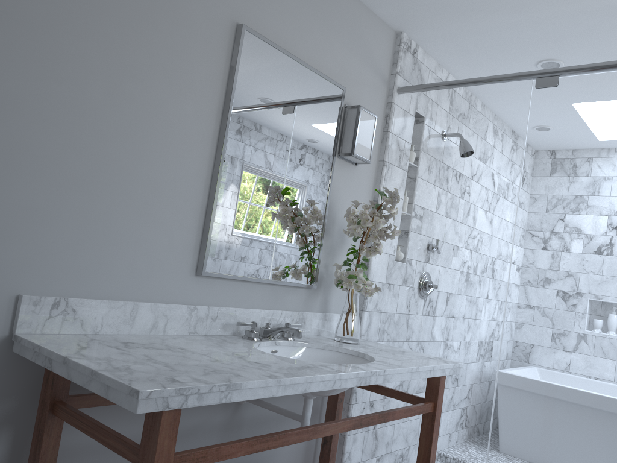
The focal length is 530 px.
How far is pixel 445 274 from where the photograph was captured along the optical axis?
5.84m

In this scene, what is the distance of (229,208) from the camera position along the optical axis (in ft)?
6.77

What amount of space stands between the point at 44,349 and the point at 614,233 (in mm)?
6372

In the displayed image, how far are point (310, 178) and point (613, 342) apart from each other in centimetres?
467

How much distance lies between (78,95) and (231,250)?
0.79m

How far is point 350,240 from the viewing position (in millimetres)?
2747

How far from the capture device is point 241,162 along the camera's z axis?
6.89ft

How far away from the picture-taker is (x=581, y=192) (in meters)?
6.64

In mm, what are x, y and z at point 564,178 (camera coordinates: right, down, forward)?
(3291, -686, 6874)

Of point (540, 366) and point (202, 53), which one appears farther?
point (540, 366)

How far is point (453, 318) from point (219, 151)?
168 inches

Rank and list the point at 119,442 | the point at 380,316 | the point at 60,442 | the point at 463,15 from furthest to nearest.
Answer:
1. the point at 380,316
2. the point at 463,15
3. the point at 60,442
4. the point at 119,442

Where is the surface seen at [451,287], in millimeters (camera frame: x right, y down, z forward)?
(1546, 605, 5798)

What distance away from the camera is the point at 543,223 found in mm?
6720

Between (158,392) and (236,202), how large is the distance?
3.47 feet

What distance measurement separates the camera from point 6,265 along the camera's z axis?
1.49 meters

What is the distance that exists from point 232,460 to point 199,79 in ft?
4.99

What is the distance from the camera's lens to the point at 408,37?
9.77 ft

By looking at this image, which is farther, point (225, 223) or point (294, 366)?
point (225, 223)

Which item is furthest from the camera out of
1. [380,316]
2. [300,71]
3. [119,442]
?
[380,316]

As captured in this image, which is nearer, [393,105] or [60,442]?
[60,442]

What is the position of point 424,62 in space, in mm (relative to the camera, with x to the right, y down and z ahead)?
(680, -987, 3131)

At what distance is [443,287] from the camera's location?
576 cm
